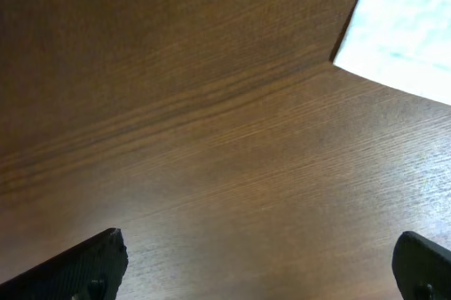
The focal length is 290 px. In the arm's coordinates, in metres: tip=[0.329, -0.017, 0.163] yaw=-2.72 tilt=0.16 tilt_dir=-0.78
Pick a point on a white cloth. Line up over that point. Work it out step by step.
White cloth: pixel (444, 41)
Going straight down, the gripper lands at: (271, 124)
Error right in the picture ≈ 0.139 m
Error up in the picture ≈ 0.073 m
Picture right, in the arm's axes = (cos(yaw), sin(yaw)) = (cos(-2.72), sin(-2.72)) = (-0.912, -0.409)
Picture up, in the arm's axes = (-sin(yaw), cos(yaw)) = (0.409, -0.912)
Move = error right * picture right + error up * picture up = 0.139 * (-0.912, -0.409) + 0.073 * (0.409, -0.912) = (-0.097, -0.123) m
Target = tip + move = (0.329, -0.017) + (-0.097, -0.123) = (0.232, -0.140) m
Distance to move = sqrt((-0.097)^2 + (-0.123)^2) = 0.157 m
Already lined up (within 0.02 m)? 0.157 >= 0.02, so no
